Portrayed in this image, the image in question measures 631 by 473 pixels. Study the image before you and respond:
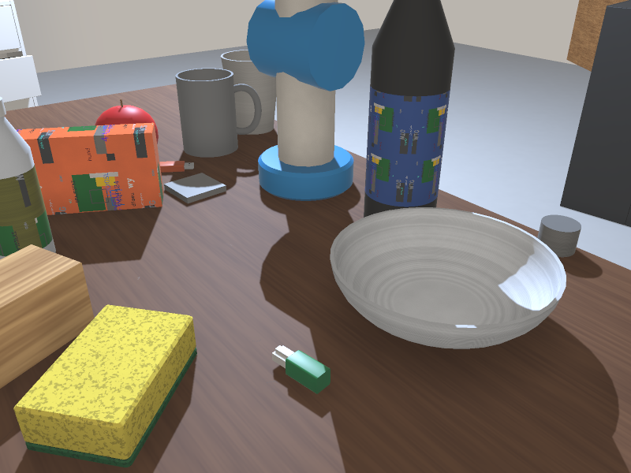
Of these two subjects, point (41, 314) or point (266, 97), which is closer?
point (41, 314)

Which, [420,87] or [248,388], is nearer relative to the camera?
[248,388]

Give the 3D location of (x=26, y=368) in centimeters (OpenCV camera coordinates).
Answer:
(-20.9, 9.6, 41.1)

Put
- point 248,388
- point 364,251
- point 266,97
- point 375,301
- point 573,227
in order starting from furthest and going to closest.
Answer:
1. point 266,97
2. point 573,227
3. point 364,251
4. point 375,301
5. point 248,388

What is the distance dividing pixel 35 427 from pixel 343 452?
7.27 inches

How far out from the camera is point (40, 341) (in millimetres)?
416

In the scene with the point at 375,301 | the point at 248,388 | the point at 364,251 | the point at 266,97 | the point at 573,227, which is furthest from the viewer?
the point at 266,97

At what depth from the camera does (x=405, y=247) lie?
0.532 meters

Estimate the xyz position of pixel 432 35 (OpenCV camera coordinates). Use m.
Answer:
(0.102, -0.174, 0.493)

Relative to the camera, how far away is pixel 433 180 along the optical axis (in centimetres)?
56.0

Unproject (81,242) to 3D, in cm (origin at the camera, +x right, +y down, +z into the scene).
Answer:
(-23.8, 0.6, 57.8)

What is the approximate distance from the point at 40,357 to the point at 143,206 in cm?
25.9

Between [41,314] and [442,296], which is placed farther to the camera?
[442,296]

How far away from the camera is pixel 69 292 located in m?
0.429

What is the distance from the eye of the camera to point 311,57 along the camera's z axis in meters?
0.582

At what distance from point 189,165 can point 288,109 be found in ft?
0.580

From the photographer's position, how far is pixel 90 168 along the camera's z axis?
615 mm

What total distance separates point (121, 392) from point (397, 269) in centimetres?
26.9

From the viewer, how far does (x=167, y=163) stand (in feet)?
2.445

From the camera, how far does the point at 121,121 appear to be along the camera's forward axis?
2.363 ft

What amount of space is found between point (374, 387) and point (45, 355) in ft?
0.802

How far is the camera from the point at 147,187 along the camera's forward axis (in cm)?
63.7

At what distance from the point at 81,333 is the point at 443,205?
16.60 inches
